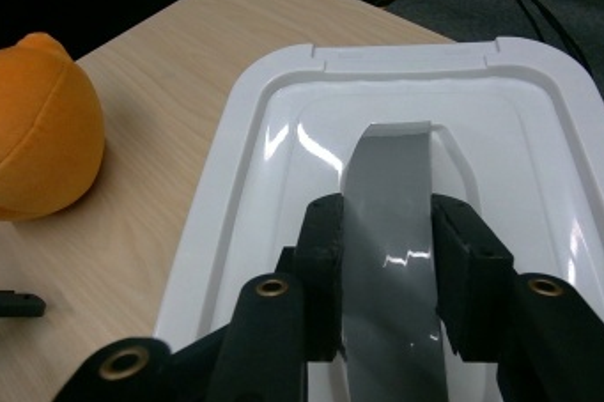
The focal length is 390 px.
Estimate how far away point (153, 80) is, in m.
0.398
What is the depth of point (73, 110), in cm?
27.8
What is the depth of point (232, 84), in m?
0.387
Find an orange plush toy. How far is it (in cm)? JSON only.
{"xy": [41, 124], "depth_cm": 25.8}
